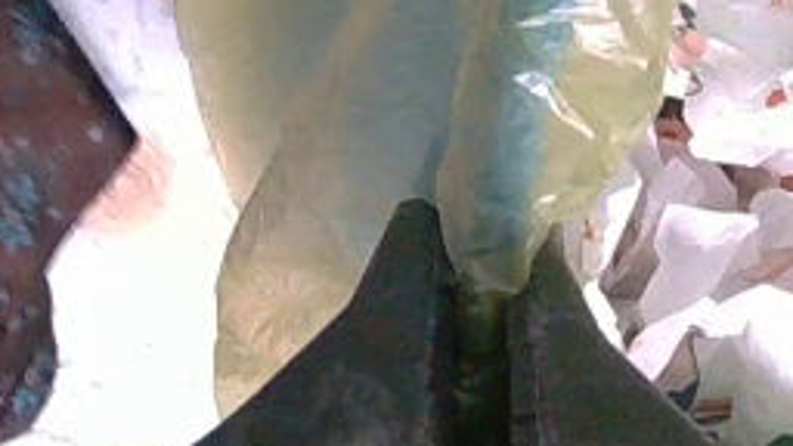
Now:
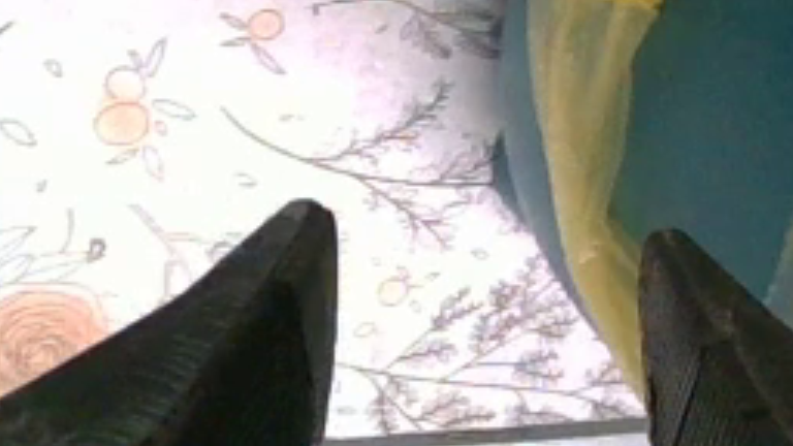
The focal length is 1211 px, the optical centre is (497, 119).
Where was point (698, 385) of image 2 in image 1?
on the gripper
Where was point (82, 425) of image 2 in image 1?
on the gripper
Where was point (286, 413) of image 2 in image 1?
on the gripper
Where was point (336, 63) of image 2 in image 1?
out of view
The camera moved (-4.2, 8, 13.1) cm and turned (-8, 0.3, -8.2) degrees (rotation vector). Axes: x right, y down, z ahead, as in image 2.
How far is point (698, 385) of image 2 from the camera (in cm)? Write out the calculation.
Match in image 1: it moves with the camera, so can't triangulate
Depth by eye ≈ 10.3 cm
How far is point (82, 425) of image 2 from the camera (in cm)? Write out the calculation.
Match in image 1: it moves with the camera, so can't triangulate
Depth by eye ≈ 8.3 cm
